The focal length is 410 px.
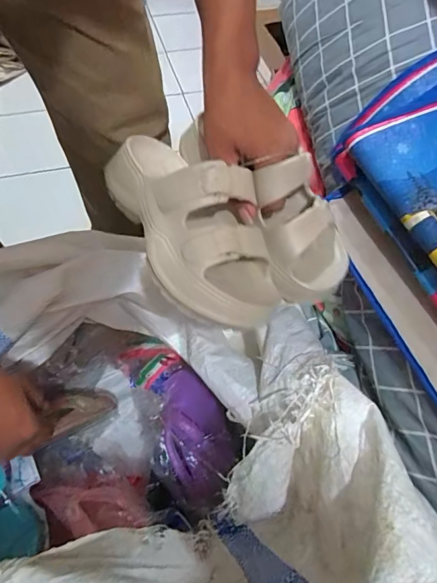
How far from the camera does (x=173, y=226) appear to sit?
336 mm

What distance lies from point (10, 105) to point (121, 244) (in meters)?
1.132

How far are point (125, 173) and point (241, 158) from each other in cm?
10.5

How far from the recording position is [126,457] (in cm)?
73.2

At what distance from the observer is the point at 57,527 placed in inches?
20.68

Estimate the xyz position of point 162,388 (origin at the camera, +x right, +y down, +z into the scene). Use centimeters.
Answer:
(-9.4, 16.4, 69.0)

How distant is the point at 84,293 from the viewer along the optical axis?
545mm

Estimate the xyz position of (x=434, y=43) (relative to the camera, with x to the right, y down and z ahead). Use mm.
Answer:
(235, -269, 446)

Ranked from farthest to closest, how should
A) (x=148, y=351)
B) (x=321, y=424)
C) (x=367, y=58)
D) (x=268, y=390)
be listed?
(x=148, y=351) → (x=367, y=58) → (x=268, y=390) → (x=321, y=424)

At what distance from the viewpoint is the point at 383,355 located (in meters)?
0.424

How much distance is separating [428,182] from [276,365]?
0.226 meters

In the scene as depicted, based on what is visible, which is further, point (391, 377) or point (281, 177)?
point (391, 377)

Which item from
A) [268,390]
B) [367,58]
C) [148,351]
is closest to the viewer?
[268,390]

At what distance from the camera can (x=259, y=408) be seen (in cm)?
43.9

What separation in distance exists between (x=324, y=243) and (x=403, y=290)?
89mm

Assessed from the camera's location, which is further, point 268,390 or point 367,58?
point 367,58

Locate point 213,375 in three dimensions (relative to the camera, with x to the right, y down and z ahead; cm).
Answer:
(-0.6, 9.4, 46.4)

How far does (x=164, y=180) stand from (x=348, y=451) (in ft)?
0.917

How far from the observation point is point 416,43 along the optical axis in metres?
0.458

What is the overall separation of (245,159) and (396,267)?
187 mm

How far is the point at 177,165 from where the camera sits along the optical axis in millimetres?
410

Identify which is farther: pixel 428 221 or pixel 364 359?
pixel 364 359

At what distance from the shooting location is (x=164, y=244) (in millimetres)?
334
